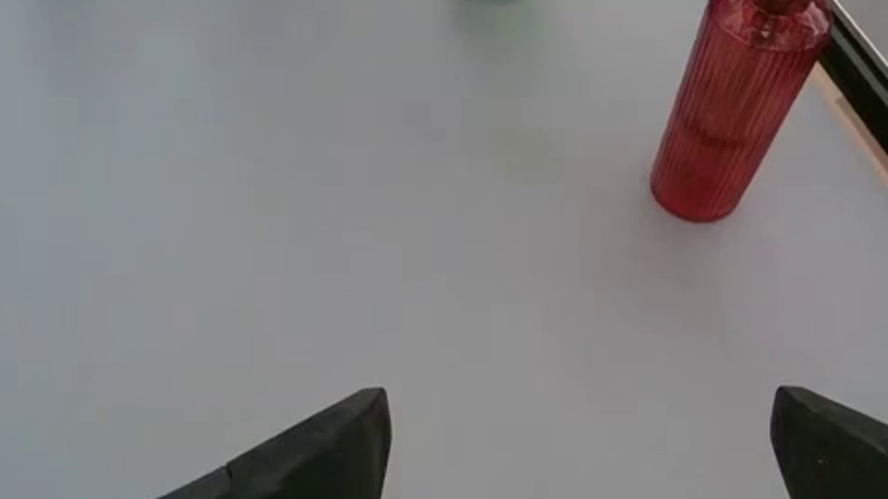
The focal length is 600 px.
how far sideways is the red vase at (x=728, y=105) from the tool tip Right by 3.0 inches
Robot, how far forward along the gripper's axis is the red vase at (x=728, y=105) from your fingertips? Approx. 7.1 inches
